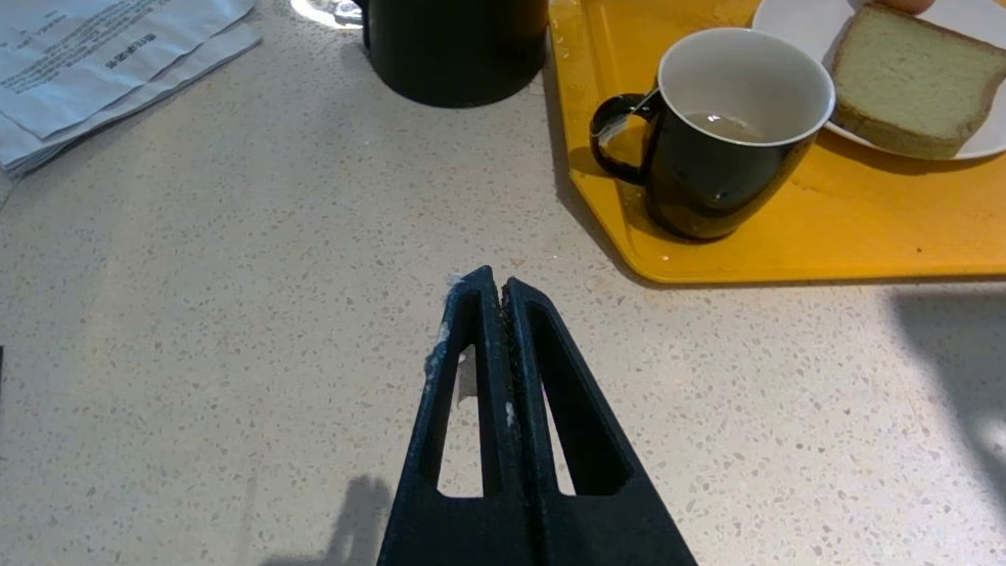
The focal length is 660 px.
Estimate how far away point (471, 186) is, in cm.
43.7
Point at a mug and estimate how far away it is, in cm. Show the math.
Position in the image: (738, 104)
Edge pixels: (659, 63), (780, 186)
Size in the image = √((780 − 659)² + (186 − 63)²) = 173 px
True size ≈ 9.3 cm
Distance from the camera = focal length × true size ÷ size in the image = 660 × 9.3 ÷ 173 = 35.5 cm
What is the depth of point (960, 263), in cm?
39.4
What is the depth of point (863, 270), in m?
0.384
